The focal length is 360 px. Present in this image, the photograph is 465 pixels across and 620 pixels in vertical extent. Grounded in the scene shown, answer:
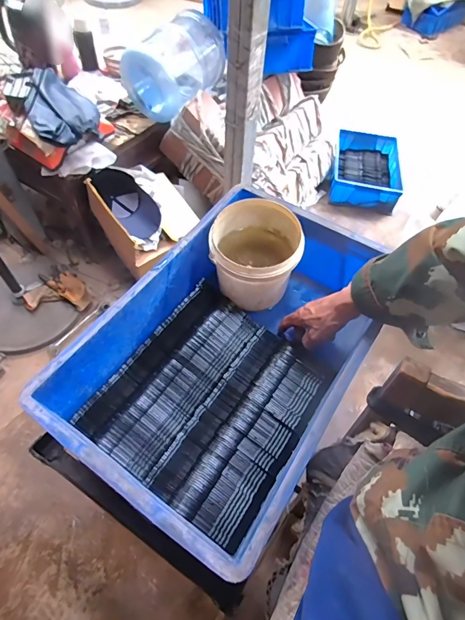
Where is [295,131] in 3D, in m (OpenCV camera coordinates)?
(0.305, -0.856, 1.759)

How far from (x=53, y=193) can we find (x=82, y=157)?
0.825 ft

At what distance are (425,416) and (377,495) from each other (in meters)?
0.142

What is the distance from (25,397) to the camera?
0.461m

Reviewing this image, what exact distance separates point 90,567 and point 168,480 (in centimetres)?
75.6

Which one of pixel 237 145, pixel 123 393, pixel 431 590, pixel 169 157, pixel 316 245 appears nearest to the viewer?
pixel 431 590

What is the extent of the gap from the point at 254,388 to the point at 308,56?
170.2 centimetres

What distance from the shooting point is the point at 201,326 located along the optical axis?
662 millimetres

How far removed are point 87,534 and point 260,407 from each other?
2.701 ft

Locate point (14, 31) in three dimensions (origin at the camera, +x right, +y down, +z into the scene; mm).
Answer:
(-934, -1191, 1581)

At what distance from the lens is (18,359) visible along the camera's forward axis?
135.6 centimetres

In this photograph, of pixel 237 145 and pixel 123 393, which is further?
pixel 237 145

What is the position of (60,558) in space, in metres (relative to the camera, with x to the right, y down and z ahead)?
(-0.483, 0.698, 1.015)

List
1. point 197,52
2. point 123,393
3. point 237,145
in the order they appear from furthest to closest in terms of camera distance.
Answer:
point 197,52 → point 237,145 → point 123,393

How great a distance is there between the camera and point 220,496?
51.5 centimetres

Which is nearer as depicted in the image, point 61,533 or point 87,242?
point 61,533

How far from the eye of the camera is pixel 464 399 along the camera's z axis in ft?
1.264

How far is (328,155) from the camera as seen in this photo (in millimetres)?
2013

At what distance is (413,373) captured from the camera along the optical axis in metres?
0.398

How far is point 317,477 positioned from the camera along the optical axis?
1.633 feet

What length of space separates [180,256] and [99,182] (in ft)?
3.243

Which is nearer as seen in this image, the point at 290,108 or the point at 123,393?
the point at 123,393

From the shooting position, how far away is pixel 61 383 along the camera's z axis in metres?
0.511
